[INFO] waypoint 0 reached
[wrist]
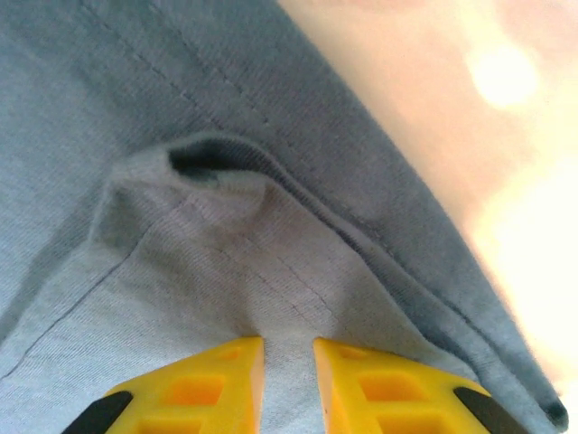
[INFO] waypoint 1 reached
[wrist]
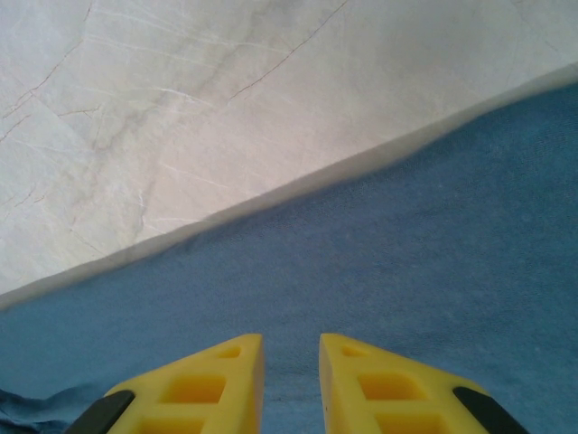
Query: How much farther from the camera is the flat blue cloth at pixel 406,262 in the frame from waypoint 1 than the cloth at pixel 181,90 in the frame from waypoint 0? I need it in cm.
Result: 8.2cm
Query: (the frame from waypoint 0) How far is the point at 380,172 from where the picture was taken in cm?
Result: Roughly 6.8cm
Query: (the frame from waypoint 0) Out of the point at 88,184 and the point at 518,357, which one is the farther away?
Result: The point at 518,357
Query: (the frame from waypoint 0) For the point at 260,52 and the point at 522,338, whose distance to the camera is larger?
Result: The point at 522,338
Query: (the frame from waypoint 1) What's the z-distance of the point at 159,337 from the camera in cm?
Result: Roughly 21.9cm
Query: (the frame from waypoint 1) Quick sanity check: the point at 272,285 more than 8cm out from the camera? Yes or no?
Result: Yes
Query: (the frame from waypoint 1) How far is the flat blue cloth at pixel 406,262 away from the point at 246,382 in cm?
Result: Roughly 9.7cm
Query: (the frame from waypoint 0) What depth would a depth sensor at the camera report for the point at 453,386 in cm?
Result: Roughly 6.3cm
